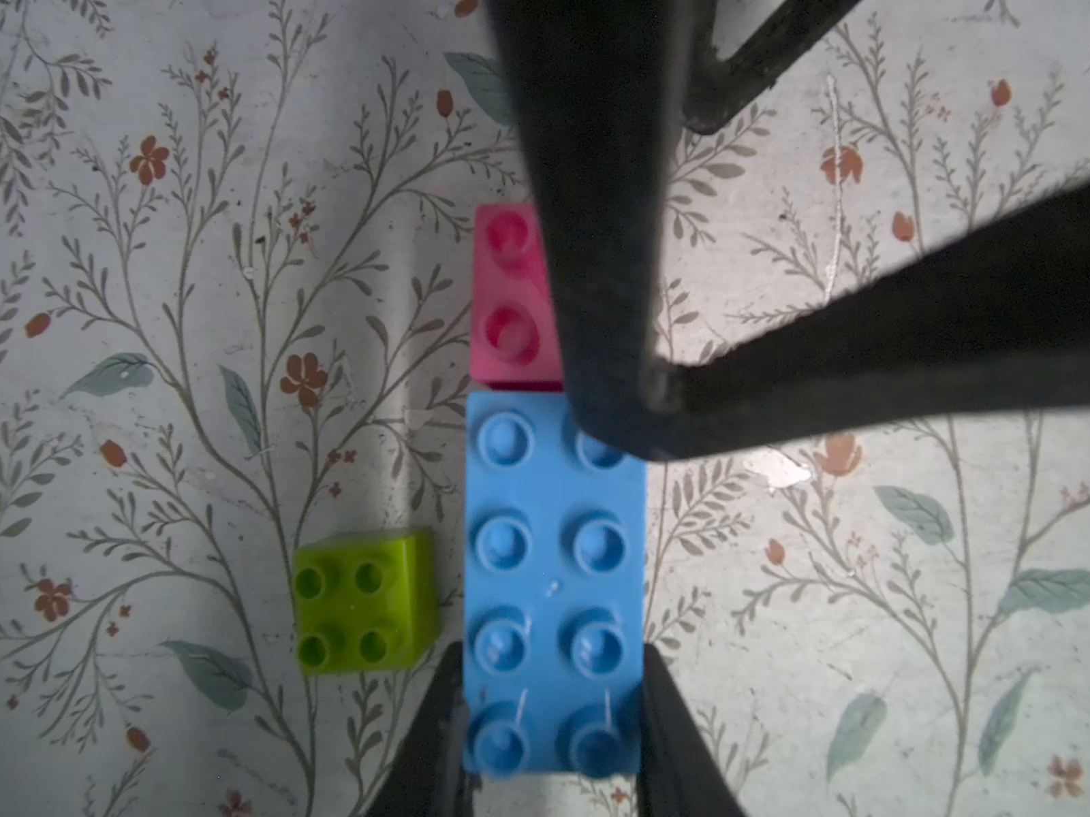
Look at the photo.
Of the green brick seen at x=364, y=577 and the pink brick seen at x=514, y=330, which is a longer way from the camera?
green brick
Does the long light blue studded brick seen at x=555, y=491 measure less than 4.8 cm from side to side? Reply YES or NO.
YES
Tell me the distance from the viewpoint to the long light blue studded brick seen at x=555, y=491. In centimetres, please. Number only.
8.1
